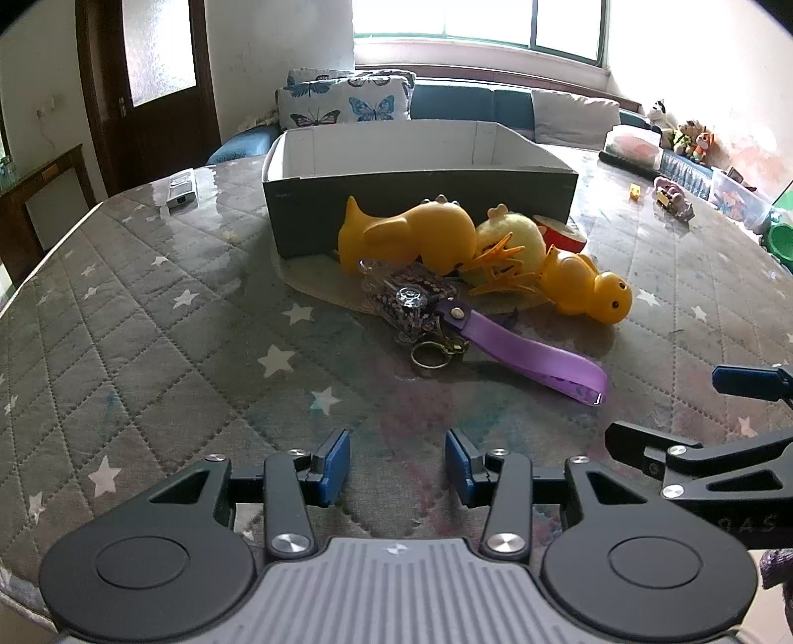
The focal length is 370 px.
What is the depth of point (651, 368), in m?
0.203
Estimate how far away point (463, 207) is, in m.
0.289
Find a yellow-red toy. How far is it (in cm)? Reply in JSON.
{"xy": [439, 231], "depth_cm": 22.4}
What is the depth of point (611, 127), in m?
1.593
